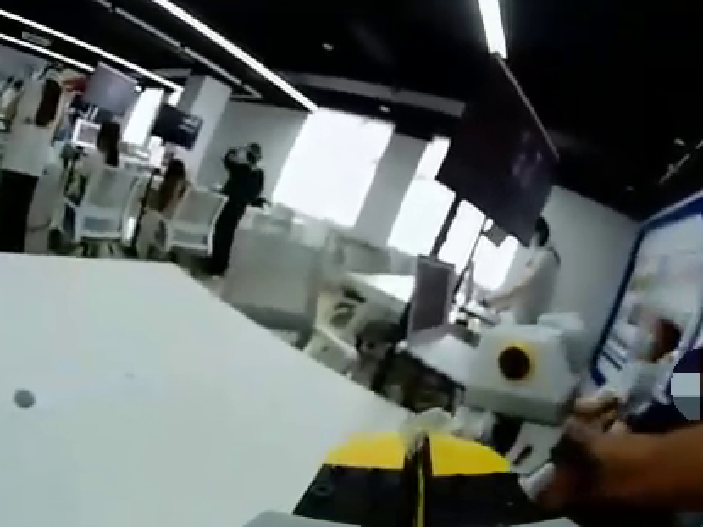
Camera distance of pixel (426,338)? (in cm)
Depth: 99 centimeters.
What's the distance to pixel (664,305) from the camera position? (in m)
Roughly 2.05 meters.
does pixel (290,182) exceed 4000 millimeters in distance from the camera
Yes.
